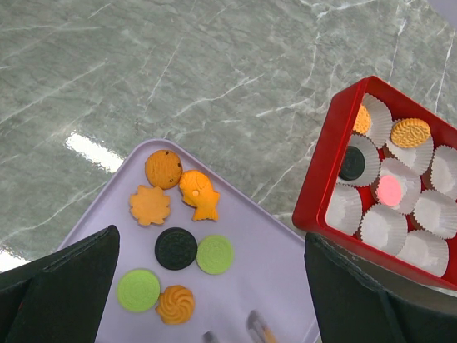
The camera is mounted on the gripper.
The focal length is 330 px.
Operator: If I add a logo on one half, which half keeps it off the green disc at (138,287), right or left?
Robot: Right
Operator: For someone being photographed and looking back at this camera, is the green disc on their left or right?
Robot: Right
